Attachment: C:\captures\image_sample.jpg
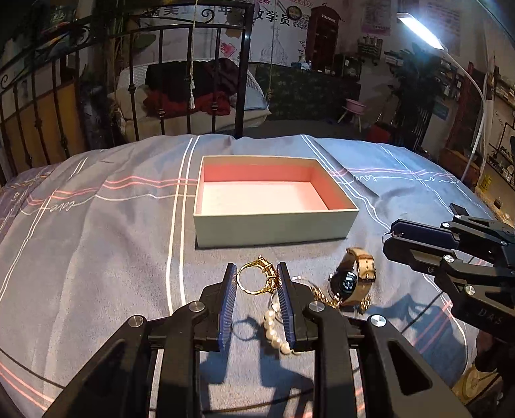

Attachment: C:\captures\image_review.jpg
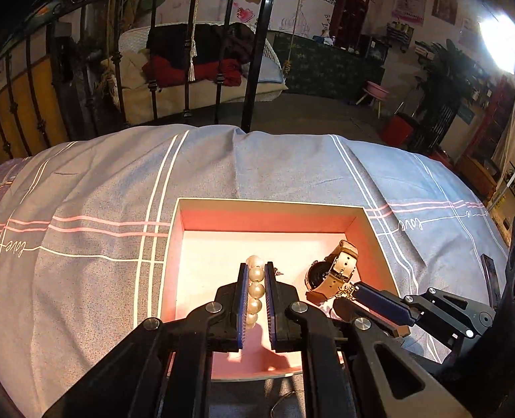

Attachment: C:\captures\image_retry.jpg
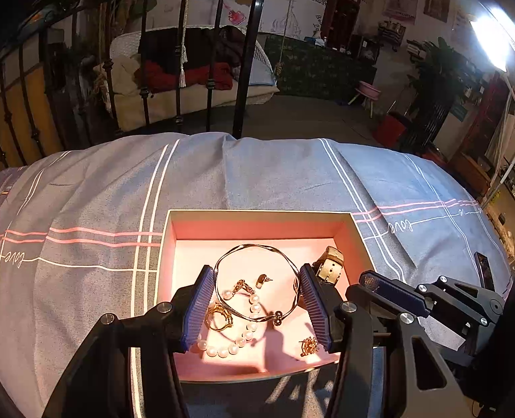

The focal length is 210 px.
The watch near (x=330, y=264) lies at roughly 0.16 meters from the camera.
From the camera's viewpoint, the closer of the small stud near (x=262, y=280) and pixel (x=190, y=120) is the small stud near (x=262, y=280).
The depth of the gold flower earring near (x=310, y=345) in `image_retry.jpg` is 0.16 meters.
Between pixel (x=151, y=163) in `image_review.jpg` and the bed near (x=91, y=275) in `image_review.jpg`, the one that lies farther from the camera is pixel (x=151, y=163) in `image_review.jpg`.
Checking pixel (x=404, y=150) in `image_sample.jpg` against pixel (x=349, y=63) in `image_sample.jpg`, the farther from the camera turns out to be pixel (x=349, y=63) in `image_sample.jpg`.
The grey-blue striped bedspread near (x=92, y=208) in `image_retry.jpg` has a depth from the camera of 0.19 meters.
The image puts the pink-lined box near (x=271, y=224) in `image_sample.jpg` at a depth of 0.22 meters.
